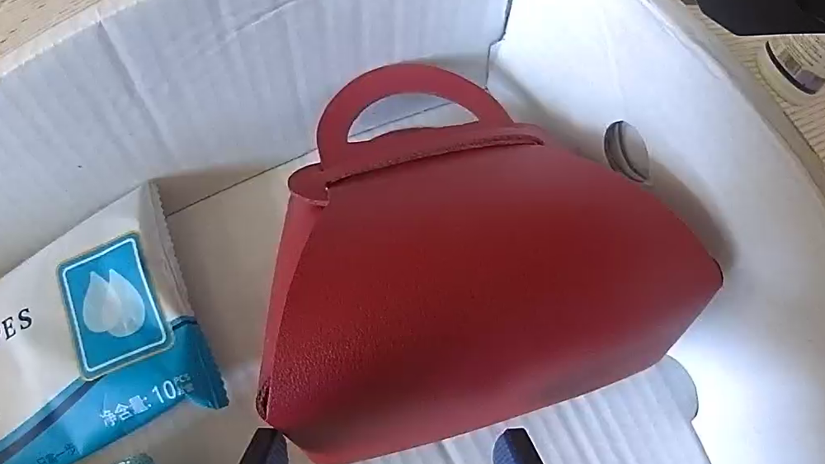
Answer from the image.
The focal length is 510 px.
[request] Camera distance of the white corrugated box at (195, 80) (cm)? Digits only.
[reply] 14
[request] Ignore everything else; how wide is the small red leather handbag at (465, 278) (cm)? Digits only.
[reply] 10
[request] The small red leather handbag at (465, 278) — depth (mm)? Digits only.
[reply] 111
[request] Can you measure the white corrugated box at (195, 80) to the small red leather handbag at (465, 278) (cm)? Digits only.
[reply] 10
